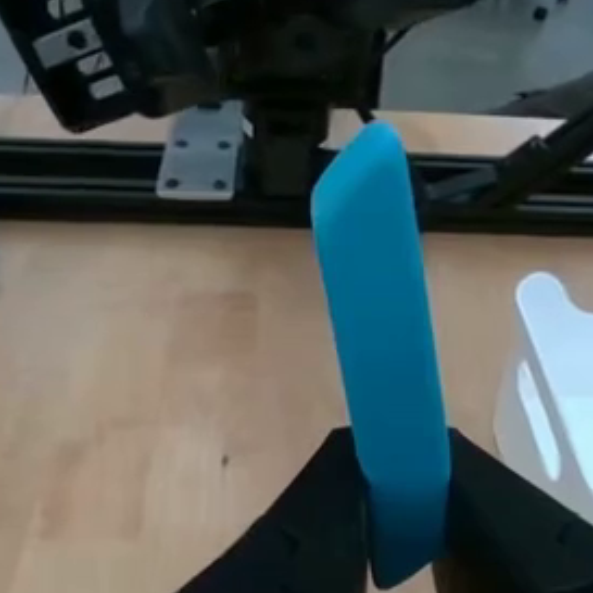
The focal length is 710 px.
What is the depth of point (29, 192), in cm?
45.1
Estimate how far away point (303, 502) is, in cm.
7.9
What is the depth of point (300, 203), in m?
0.46
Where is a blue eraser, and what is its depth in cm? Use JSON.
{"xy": [359, 203], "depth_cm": 7.9}
